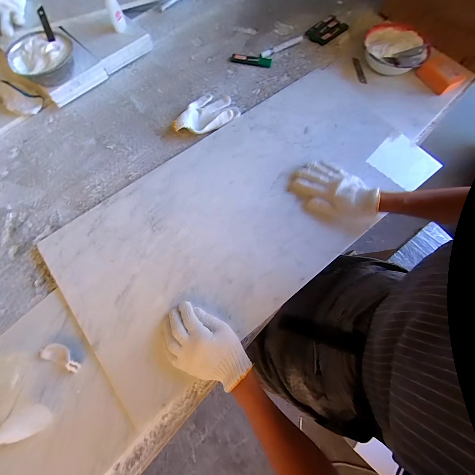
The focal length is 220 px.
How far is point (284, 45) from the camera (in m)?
0.628
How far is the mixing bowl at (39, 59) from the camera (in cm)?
53.9
